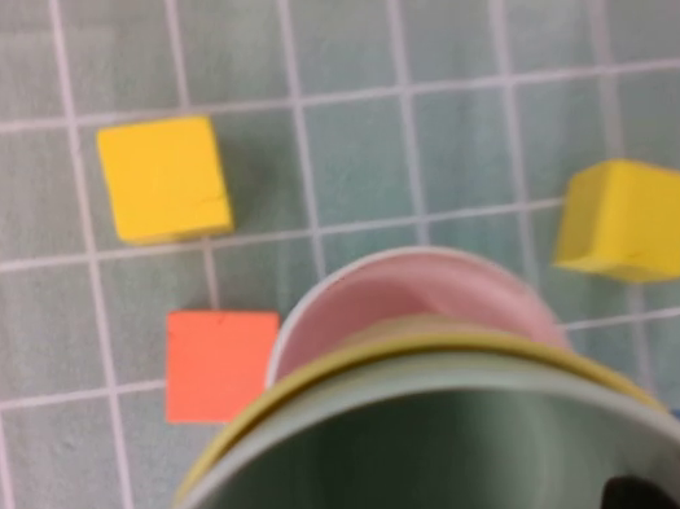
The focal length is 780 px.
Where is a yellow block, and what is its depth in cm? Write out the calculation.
Location: (162, 169)
Endpoints: (155, 122), (174, 239)
Apparent size = sqrt((174 - 155)^2 + (239 - 122)^2) = 119 px
Physical size ≈ 3.6 cm
Distance from the camera = focal length * physical size / apparent size = 780 * 3.6 / 119 = 23.6 cm
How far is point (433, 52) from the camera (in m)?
0.302
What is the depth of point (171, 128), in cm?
24.4
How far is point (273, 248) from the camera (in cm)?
29.1
